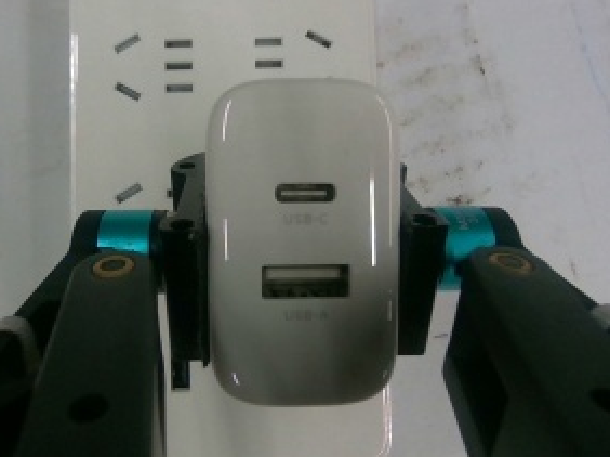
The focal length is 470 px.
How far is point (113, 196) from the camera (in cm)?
12.9
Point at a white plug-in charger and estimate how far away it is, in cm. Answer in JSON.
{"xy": [301, 172], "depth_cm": 8.8}
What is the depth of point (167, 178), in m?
0.130
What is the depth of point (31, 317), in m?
0.077
